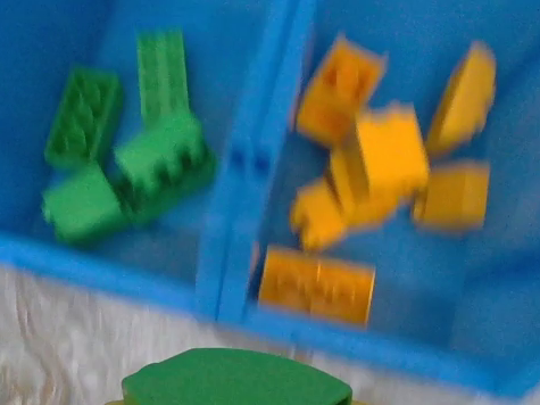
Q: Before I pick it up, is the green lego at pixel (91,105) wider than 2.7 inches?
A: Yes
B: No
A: B
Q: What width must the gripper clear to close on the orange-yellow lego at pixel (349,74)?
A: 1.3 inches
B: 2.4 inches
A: A
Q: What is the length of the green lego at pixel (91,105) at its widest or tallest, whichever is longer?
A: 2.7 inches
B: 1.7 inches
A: A
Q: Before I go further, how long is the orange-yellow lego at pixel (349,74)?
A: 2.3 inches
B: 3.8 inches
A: A
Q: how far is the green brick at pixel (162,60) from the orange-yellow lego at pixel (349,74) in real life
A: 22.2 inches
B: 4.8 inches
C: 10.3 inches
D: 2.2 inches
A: B
